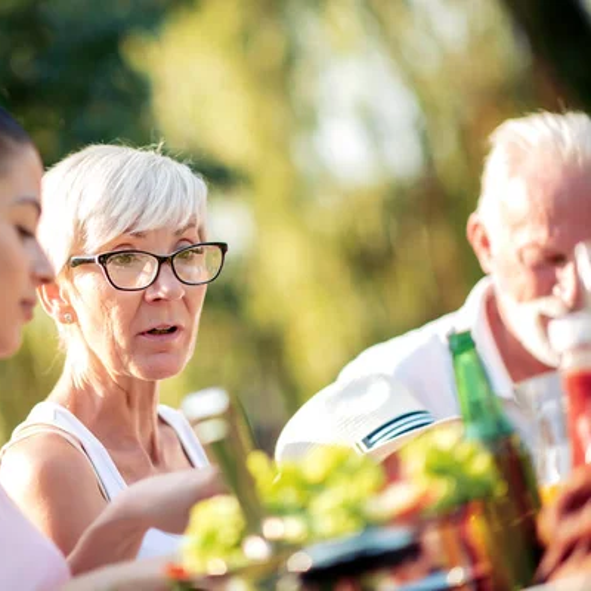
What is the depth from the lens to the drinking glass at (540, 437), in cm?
161.9
